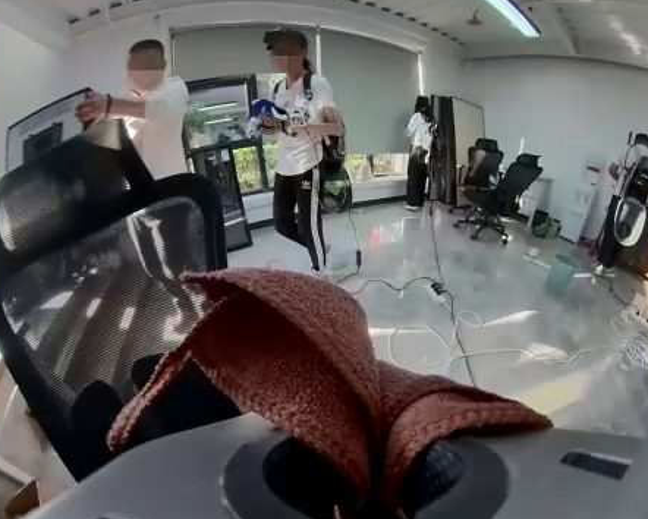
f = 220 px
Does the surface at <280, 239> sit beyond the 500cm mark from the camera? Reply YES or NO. NO
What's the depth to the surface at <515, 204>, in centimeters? 208.8cm
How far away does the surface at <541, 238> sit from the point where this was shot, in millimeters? 2184mm
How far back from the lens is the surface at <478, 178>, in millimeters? 2795mm
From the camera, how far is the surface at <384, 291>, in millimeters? 1548mm
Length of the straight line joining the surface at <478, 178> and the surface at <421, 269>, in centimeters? 224.2cm
